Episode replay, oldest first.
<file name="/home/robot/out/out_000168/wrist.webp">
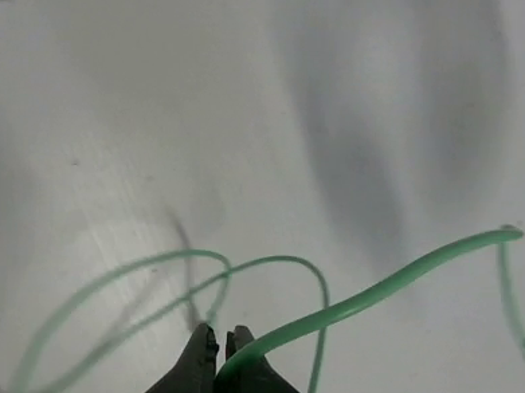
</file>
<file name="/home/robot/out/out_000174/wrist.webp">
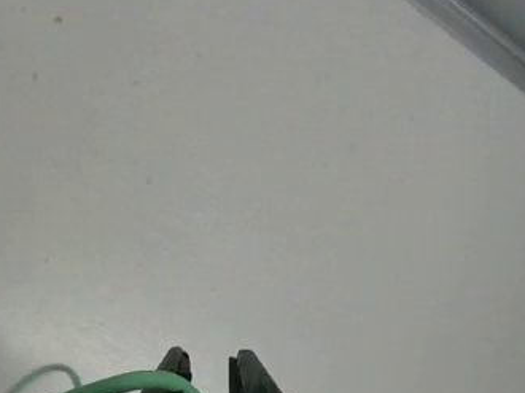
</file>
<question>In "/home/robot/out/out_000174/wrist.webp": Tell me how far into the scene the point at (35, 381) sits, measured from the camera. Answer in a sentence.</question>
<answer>Measured from the camera, the point at (35, 381) is 0.393m away.</answer>
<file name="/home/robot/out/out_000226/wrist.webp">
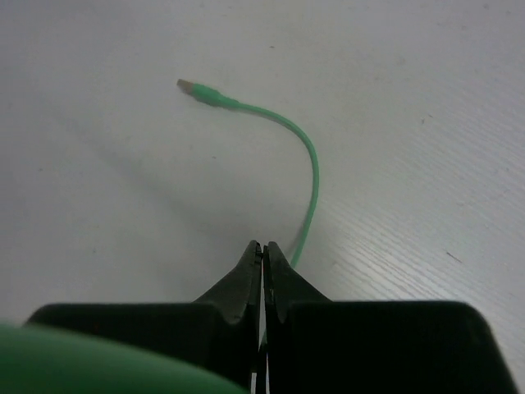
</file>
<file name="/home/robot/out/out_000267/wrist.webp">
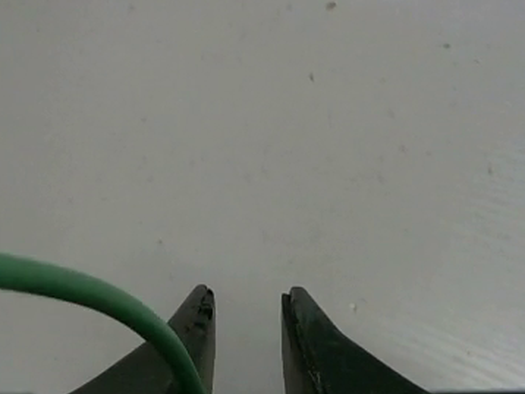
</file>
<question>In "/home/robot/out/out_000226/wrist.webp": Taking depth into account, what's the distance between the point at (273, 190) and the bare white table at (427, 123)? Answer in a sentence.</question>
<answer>Measured point to point, the point at (273, 190) and the bare white table at (427, 123) are 0.101m apart.</answer>
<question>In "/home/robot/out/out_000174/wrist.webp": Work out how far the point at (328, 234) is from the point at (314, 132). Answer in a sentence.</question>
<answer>In the real scene, the point at (328, 234) and the point at (314, 132) are separated by 0.084m, point to point.</answer>
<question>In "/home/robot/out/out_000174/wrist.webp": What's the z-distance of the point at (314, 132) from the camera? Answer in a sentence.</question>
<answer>The distance from the camera to the point at (314, 132) is 0.523m.</answer>
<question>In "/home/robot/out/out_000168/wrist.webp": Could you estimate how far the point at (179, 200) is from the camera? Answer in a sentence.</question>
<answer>In camera coordinates, the point at (179, 200) has a depth of 0.345m.</answer>
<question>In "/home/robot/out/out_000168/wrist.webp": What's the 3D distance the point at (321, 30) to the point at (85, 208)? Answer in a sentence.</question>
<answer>distance from the point at (321, 30) to the point at (85, 208) is roughly 0.201m</answer>
